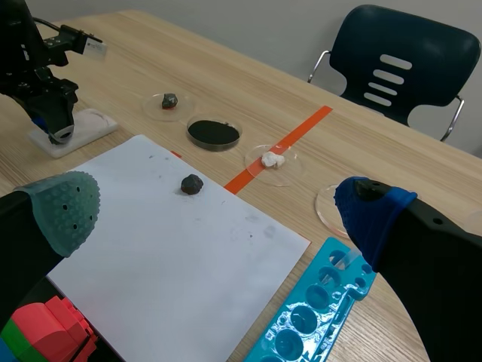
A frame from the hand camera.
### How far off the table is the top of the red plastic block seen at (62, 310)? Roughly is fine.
Its top is 4 centimeters up.

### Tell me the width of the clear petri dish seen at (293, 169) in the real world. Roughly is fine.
9 centimeters

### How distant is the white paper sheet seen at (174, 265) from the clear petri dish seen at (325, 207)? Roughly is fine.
The distance is about 20 centimeters.

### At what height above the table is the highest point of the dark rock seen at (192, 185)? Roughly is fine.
Its top is 2 centimeters up.

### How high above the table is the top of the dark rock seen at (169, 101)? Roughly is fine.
Its top is 2 centimeters up.

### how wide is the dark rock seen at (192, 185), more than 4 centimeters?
Nope

